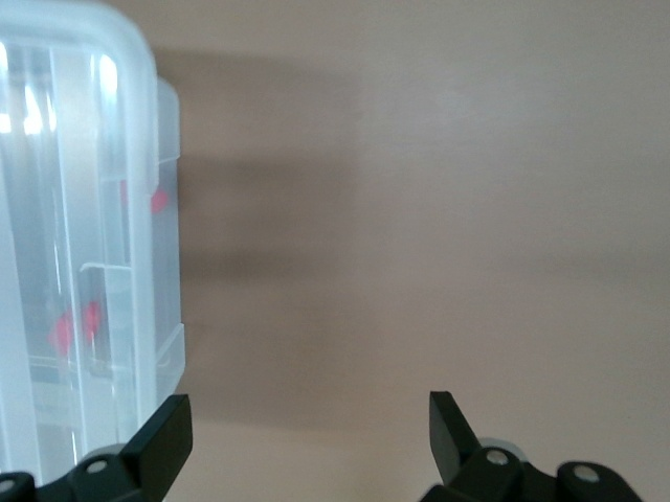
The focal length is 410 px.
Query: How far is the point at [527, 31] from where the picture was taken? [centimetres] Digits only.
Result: 36.9
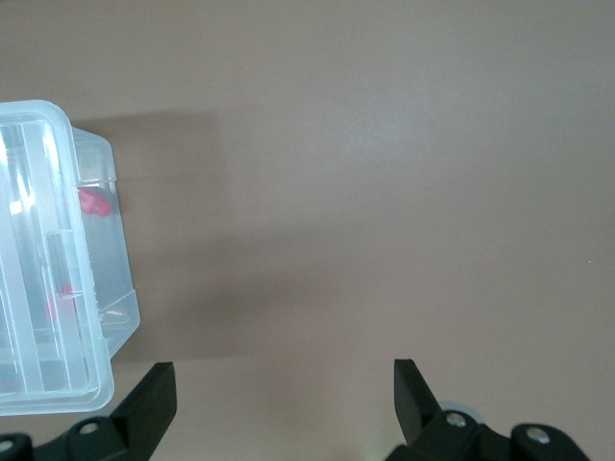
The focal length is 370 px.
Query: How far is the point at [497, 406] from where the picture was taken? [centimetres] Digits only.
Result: 64.4
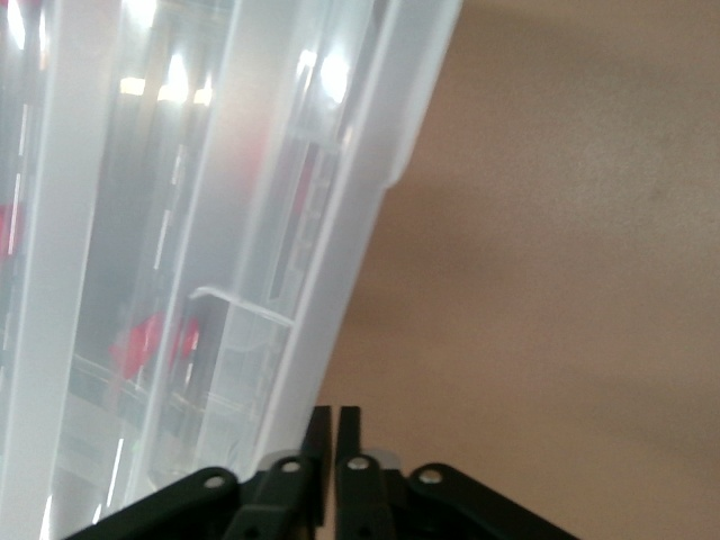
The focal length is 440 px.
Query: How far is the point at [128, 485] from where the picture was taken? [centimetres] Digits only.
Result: 22.9
